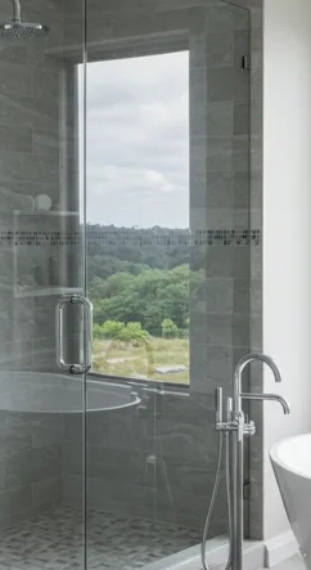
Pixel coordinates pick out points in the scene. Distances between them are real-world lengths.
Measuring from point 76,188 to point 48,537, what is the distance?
116cm

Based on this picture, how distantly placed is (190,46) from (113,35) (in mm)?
567

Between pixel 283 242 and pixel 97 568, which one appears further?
pixel 283 242

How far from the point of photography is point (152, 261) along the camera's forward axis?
3.93 m

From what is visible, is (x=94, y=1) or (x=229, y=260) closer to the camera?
(x=94, y=1)

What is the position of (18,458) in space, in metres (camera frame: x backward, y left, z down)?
(-3.35, 0.43, 0.55)

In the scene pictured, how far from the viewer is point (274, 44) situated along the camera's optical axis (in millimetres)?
4598

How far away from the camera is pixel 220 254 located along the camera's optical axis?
439cm

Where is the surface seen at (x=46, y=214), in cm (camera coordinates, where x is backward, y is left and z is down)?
(-335, 34, -22)

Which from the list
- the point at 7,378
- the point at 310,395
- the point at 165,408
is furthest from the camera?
the point at 310,395

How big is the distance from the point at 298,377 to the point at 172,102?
4.90 ft

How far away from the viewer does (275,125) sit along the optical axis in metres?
4.61

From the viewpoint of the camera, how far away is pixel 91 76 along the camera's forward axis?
11.6 feet

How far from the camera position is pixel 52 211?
11.1 ft

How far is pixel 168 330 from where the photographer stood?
4.06 metres

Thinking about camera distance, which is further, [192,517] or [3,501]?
[192,517]

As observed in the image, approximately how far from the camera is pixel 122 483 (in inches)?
150

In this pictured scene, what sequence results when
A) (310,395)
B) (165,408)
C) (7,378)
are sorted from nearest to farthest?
(7,378)
(165,408)
(310,395)

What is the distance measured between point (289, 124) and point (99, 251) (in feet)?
4.87

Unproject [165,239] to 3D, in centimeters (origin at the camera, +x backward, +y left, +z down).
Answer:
(-400, -3, -17)

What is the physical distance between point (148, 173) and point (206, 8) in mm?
810

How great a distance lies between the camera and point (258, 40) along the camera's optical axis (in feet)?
14.8

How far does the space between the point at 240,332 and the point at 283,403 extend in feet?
2.43
